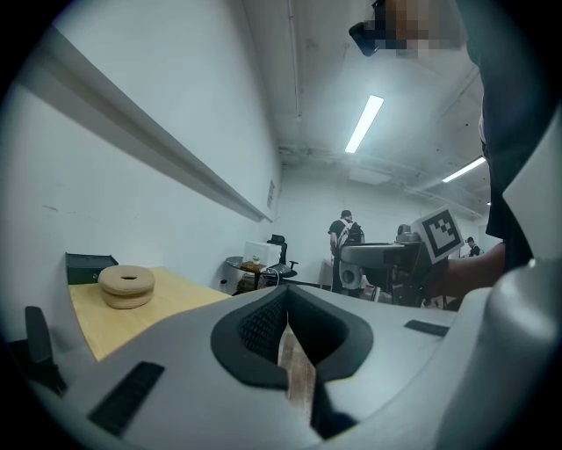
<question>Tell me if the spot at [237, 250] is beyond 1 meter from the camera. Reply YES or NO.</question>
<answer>YES.</answer>
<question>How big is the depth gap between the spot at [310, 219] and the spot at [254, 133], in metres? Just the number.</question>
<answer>1.88</answer>
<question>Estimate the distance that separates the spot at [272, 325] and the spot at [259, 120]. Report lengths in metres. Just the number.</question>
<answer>2.13</answer>
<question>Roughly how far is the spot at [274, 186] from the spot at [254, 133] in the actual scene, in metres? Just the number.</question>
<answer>1.48</answer>
